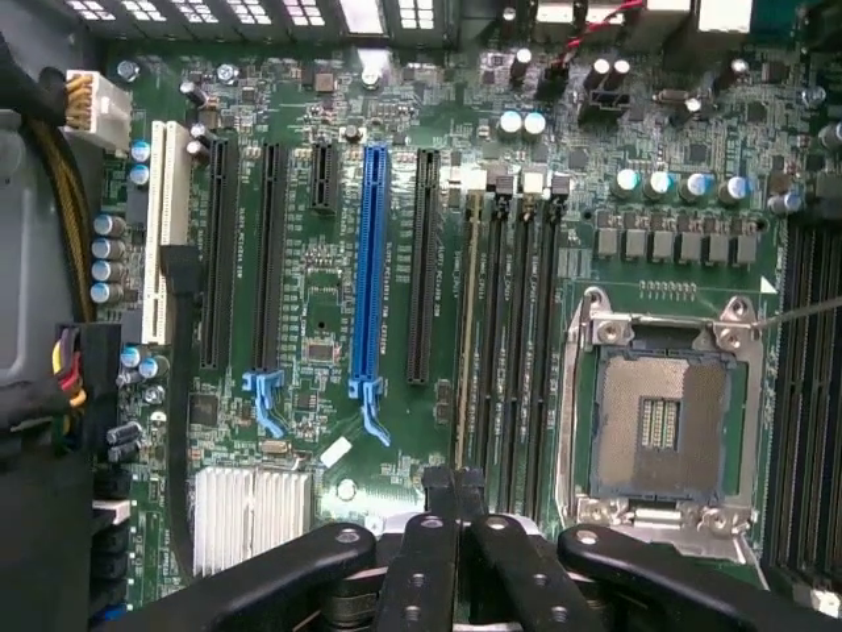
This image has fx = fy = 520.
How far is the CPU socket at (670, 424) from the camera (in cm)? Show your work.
Actual span ≈ 7.7 cm
Endpoints: (560, 417), (759, 431)
Span in the image = √((759 − 560)² + (431 − 417)²) = 199 px
Depth = focal length × actual span ÷ span in the image = 520 × 7.7 ÷ 199 = 20.1 cm
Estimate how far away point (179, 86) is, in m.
0.209
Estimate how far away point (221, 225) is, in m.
0.203
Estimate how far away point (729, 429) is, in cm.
20.0
